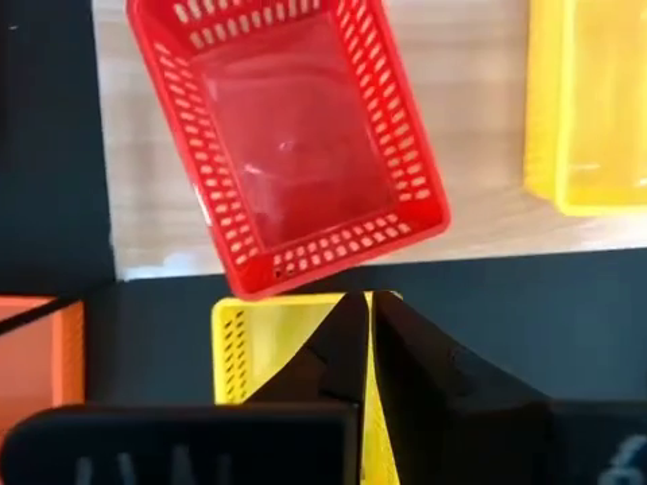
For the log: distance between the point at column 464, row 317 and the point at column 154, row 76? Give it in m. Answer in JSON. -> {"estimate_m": 0.258}
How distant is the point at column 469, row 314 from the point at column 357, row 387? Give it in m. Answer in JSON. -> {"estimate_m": 0.286}
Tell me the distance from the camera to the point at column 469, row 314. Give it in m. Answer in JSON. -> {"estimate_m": 0.326}
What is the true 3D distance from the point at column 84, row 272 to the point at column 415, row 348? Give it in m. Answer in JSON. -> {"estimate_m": 0.300}
